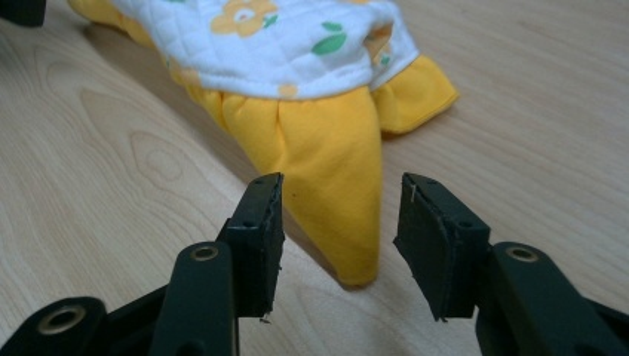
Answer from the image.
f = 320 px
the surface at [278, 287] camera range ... 12.8 cm
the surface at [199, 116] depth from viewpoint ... 18.2 cm
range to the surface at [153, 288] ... 13.1 cm
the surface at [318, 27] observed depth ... 13.4 cm
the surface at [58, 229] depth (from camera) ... 14.7 cm
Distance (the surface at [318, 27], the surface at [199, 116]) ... 8.6 cm
